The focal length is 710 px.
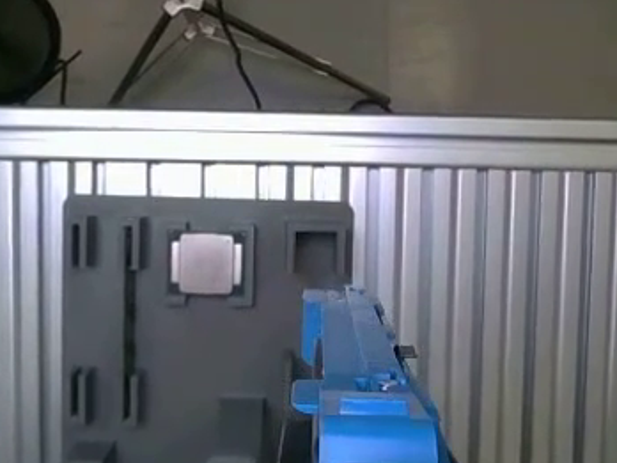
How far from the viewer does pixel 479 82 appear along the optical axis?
134.0 centimetres

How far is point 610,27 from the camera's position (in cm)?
135.4

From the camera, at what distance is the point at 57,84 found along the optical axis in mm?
1276

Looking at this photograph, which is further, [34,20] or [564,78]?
[564,78]

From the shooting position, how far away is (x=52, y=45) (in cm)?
123.5

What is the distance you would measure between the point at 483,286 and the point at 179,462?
0.255 metres

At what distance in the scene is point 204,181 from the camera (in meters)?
0.510

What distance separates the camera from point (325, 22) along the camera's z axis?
4.315 feet

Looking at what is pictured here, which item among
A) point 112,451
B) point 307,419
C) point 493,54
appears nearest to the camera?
point 307,419

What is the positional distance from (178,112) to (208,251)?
0.103 meters

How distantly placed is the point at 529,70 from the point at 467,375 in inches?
38.19

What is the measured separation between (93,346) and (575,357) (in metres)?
0.353

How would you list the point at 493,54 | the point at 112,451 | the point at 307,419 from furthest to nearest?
the point at 493,54 > the point at 112,451 > the point at 307,419

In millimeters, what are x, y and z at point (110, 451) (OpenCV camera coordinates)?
(-138, 154, 489)

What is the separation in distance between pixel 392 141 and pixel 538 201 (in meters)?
0.119

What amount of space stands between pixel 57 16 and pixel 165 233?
0.941 m

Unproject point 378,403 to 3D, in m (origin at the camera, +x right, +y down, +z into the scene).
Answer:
(0.012, 0.031, 0.126)

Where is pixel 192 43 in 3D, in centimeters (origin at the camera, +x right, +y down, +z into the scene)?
(-21.2, -34.2, 127.3)

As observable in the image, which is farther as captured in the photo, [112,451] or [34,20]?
[34,20]

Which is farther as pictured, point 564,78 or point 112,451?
point 564,78

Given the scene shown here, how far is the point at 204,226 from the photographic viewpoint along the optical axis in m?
0.500

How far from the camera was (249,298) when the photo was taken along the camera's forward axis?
49.7 cm

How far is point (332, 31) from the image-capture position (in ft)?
4.319
